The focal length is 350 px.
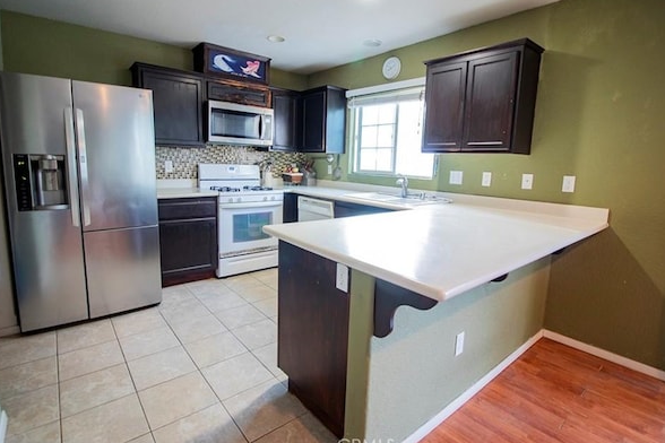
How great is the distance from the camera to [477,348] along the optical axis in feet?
6.34

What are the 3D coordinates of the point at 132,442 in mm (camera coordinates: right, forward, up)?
(-878, 1552, -970)

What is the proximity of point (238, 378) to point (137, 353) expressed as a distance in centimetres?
75

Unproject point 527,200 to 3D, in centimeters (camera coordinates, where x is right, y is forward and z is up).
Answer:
(144, 262, 16)

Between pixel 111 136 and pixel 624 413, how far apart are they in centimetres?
358

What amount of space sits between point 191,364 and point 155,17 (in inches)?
106

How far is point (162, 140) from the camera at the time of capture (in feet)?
11.0

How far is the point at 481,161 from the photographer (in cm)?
288

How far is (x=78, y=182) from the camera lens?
7.94ft

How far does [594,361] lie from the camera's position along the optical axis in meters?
2.35

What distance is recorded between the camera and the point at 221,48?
11.6 ft

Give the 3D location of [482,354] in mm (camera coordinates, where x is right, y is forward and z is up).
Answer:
(832, 1982, -738)

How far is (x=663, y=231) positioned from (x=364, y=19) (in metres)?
2.46

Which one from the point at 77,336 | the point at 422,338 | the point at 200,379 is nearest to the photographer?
the point at 422,338

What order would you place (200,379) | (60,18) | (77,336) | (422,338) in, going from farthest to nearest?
(60,18)
(77,336)
(200,379)
(422,338)

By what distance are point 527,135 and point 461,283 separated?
6.49 feet

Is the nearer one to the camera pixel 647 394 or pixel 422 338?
pixel 422 338

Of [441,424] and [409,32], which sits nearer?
[441,424]

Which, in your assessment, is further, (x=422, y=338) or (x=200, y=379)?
(x=200, y=379)

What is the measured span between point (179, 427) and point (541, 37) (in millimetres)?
3248

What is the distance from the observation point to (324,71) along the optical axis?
4408 millimetres

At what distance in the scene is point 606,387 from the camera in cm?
208

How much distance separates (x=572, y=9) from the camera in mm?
2324
